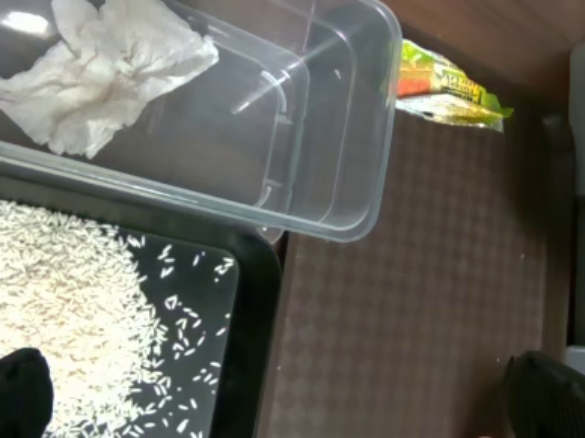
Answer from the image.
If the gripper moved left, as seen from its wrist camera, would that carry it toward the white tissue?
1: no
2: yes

2

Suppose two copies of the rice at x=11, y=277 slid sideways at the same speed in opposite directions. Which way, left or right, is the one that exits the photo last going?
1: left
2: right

2

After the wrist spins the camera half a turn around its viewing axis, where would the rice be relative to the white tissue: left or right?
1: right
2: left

1

